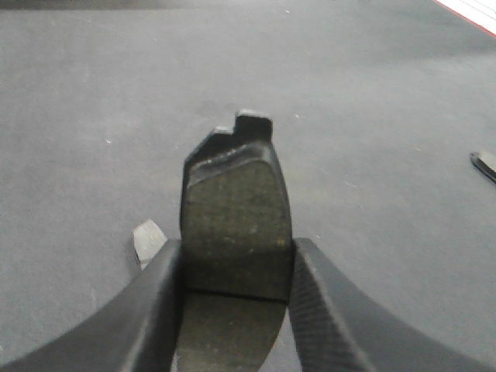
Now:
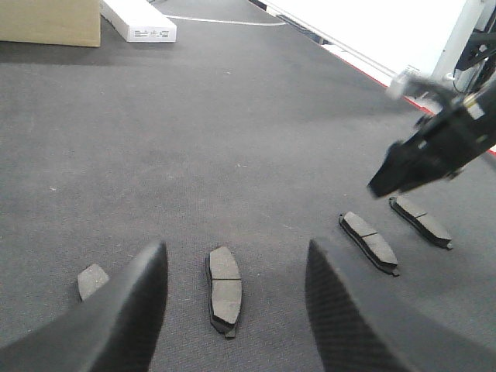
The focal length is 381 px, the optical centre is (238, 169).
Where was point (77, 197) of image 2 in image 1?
[131, 150]
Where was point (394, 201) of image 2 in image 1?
[477, 157]
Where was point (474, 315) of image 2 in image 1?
out of view
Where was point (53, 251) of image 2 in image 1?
[110, 205]
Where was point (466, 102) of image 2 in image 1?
out of view
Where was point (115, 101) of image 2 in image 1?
[168, 47]
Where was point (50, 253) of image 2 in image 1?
[107, 207]
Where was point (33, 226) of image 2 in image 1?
[90, 180]
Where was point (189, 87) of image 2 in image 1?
[244, 29]
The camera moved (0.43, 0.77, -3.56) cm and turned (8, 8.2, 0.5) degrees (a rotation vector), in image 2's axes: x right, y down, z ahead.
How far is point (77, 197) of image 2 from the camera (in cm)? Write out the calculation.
In image 1: (131, 150)
Lens distortion: small
Corrected for the turn = (131, 150) rotated by (-8, -8.2, -0.5) degrees = (69, 205)
Disparity in x = 69 - 77 = -8 px, too small to triangulate
Depth by eye ~ 50.1 cm
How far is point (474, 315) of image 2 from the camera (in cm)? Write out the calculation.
In image 1: out of view, so can't triangulate
Depth by eye ~ 46.6 cm
